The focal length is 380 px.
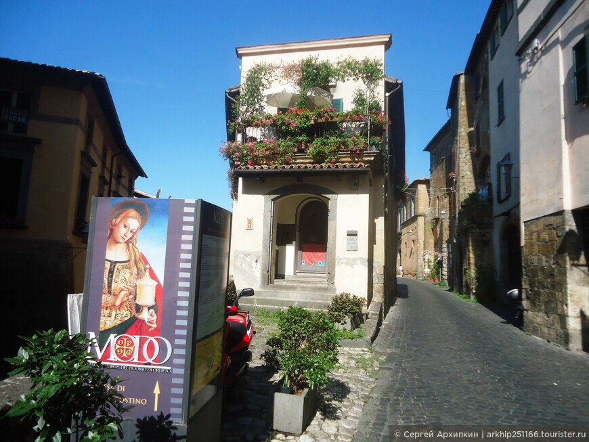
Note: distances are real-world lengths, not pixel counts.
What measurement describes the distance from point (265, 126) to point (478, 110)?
12110 millimetres

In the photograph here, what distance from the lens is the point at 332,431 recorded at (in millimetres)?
3965

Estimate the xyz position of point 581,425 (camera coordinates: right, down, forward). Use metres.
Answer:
(3.05, 2.17, 4.05)

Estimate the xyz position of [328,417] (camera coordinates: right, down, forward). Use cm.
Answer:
(38, 221, 428)

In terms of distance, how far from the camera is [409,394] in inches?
197

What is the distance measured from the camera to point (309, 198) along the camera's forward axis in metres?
12.9

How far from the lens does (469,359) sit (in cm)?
665

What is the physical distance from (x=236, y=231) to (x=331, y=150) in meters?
3.78

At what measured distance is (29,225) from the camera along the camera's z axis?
1106 centimetres

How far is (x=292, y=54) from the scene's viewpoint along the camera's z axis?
1295 cm

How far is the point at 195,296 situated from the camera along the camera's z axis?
2854mm

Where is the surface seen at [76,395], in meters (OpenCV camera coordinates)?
(-1.24, 0.99, 2.17)

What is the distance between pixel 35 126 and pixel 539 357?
1406 cm

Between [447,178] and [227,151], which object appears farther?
[447,178]

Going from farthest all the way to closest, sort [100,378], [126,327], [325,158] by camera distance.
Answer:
1. [325,158]
2. [126,327]
3. [100,378]

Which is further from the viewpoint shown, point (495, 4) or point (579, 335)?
point (495, 4)

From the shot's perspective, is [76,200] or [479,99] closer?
[76,200]

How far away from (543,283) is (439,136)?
2161cm

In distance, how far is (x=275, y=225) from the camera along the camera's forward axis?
11.7m

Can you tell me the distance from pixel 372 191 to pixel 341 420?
28.0 feet

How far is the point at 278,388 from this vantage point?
4090mm

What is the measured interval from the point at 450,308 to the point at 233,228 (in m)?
7.84

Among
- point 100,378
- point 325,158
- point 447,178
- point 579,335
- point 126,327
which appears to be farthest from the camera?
point 447,178
